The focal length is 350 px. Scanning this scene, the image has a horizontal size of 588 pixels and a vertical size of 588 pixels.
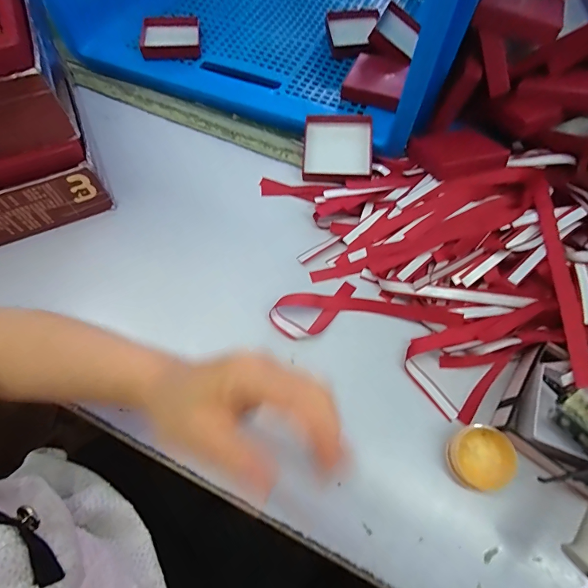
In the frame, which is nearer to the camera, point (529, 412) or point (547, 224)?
point (529, 412)

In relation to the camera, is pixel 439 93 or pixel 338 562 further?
pixel 439 93

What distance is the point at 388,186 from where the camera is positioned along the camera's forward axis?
453mm

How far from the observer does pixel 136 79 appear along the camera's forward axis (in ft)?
1.893

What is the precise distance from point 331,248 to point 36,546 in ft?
1.194

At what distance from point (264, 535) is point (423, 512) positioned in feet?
0.660

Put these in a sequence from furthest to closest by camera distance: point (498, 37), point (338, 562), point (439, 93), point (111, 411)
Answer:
point (439, 93) > point (498, 37) > point (111, 411) > point (338, 562)

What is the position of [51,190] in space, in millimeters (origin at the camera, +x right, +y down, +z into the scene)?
(-275, -118, 401)

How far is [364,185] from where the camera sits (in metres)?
0.455

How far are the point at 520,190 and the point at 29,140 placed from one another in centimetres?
53.5

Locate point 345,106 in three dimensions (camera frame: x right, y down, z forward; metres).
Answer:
(0.078, -0.283, 0.532)

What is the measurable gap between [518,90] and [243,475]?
54.2 cm

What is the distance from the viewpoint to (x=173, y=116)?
53.9 centimetres

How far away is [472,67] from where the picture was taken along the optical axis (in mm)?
418

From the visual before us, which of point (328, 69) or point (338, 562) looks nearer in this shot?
point (338, 562)

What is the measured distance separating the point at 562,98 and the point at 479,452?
426mm

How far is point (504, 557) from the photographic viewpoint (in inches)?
11.86

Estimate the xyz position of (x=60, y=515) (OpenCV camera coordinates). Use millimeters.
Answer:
(-168, 159, 255)

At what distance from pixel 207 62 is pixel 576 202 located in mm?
564

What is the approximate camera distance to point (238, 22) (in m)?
0.627

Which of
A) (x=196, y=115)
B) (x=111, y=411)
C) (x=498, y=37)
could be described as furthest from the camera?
(x=196, y=115)

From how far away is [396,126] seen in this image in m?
0.459

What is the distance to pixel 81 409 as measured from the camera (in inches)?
13.87
